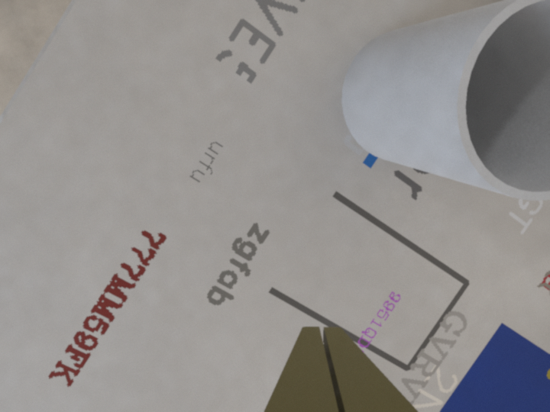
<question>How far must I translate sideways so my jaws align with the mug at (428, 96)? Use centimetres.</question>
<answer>4.0 cm right</answer>
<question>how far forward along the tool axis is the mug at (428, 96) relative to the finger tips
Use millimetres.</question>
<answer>58 mm</answer>
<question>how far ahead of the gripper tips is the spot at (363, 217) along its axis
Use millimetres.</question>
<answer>147 mm</answer>
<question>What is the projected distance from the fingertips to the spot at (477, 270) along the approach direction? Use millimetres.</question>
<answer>164 mm</answer>
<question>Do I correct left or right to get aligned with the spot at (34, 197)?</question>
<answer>Left</answer>
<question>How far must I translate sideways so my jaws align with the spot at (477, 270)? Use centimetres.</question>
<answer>10.2 cm right</answer>
